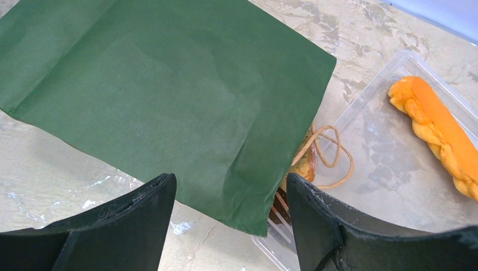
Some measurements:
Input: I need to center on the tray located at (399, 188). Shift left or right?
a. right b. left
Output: a
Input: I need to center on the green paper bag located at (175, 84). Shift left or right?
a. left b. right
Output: a
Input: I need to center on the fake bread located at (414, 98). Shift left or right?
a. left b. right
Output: b
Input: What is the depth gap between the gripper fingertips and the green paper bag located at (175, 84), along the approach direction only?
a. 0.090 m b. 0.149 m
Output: a
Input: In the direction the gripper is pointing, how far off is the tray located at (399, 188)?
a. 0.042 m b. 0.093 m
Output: b
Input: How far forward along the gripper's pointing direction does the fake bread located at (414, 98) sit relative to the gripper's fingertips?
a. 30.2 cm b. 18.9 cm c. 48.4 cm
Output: b
